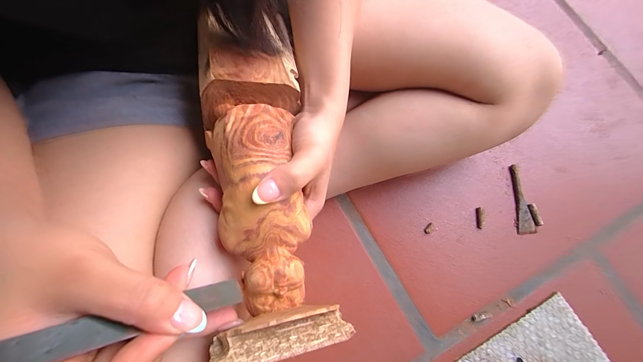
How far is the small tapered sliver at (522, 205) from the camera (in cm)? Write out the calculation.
Edge pixels: (515, 164), (524, 235)
Physical size: about 10.5 cm
Apparent size = sqrt((524 - 515)^2 + (235 - 164)^2) = 72 px
Focal length: about 270 px
Depth = focal length * physical size / apparent size = 270 * 10.5 / 72 = 39.4 cm
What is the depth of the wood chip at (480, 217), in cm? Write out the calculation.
Edge pixels: (479, 207), (480, 229)
Physical size: about 3.3 cm
Apparent size = sqrt((480 - 479)^2 + (229 - 207)^2) = 22 px
Depth = focal length * physical size / apparent size = 270 * 3.3 / 22 = 40.5 cm
